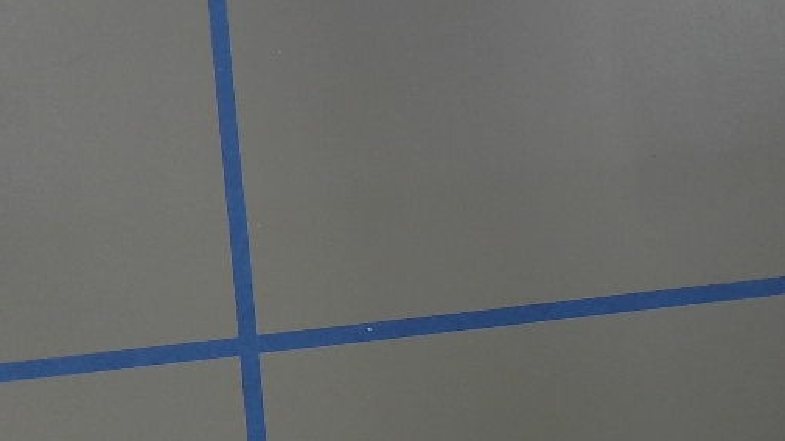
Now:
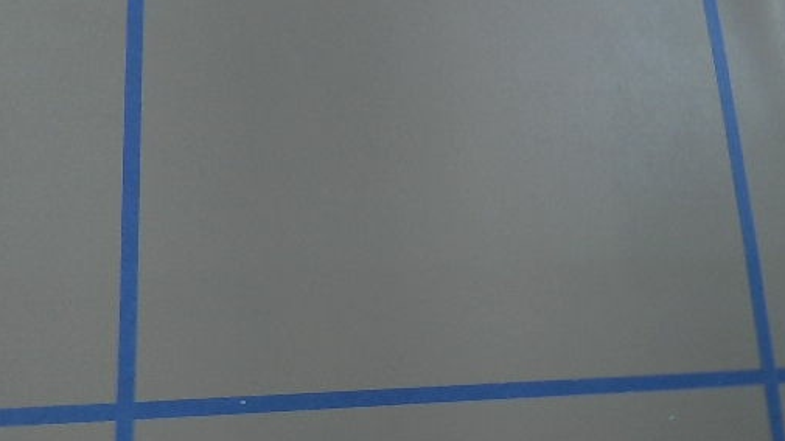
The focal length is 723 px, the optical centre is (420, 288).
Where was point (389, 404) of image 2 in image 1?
[524, 322]
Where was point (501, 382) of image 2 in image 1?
[645, 292]
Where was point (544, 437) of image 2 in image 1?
[697, 348]
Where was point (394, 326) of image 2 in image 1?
[523, 238]
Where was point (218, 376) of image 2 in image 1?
[341, 303]
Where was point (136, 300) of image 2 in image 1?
[247, 228]
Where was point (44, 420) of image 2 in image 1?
[167, 359]
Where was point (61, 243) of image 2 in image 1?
[163, 172]
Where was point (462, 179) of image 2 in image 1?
[587, 68]
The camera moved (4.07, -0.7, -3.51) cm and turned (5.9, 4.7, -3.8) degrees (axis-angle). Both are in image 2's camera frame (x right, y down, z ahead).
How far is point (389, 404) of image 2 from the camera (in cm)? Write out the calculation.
Match in image 1: (524, 322)
Lens distortion: small
Corrected for the turn = (524, 322) rotated by (-5.9, -4.7, 3.8) degrees = (460, 402)
Disparity in x = 460 − 389 = 71 px
Pixels from centre = 460 − 420 = 40 px
Depth = (focal length × move right − pixels from centre × move ahead) / disparity = (723 × 4.07 − 40 × (-3.51)) / 71 = (2942.61 − (-140.4)) / 71 = 3083.01 / 71 = 43.4 cm
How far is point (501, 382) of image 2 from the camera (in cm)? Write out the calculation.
Match in image 1: (645, 292)
Lens distortion: small
Corrected for the turn = (645, 292) rotated by (-5.9, -4.7, 3.8) degrees = (580, 379)
Disparity in x = 580 − 501 = 79 px
Pixels from centre = 580 − 420 = 160 px
Depth = (focal length × move right − pixels from centre × move ahead) / disparity = (723 × 4.07 − 160 × (-3.51)) / 79 = (2942.61 − (-561.6)) / 79 = 3504.21 / 79 = 44.4 cm
